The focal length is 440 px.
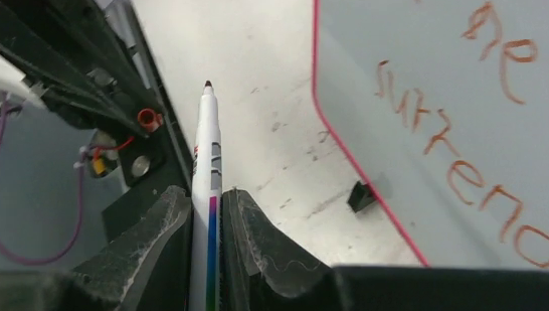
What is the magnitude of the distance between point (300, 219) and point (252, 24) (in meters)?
0.27

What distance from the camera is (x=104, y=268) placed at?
0.07 metres

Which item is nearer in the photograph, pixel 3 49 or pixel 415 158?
pixel 3 49

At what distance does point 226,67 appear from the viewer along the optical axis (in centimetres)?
56.3

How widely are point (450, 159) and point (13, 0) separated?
27.1cm

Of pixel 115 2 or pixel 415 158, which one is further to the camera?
pixel 115 2

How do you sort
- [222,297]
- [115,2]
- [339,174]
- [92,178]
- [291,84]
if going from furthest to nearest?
[115,2] > [92,178] > [291,84] > [339,174] > [222,297]

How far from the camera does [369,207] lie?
1.344 feet

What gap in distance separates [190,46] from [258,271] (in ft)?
1.89

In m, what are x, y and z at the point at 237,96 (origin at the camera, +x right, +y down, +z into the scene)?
(-0.046, -0.073, 0.536)

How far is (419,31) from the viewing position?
0.812ft

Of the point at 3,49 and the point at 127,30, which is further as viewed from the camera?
the point at 127,30

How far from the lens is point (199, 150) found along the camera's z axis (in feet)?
0.52

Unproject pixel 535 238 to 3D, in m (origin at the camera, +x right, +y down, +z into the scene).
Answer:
(0.124, 0.039, 0.227)

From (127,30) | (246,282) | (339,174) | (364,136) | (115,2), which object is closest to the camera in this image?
(246,282)

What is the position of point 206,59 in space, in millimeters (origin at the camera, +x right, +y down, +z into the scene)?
(-94, -131, 588)

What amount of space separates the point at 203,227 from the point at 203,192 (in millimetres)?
20

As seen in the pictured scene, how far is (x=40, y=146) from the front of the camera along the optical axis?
2.358ft

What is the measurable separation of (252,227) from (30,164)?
74.7cm

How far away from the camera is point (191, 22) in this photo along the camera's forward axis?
0.64 meters

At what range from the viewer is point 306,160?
1.501 ft

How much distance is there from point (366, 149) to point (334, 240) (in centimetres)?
9.4

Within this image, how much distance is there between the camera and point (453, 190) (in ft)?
0.91
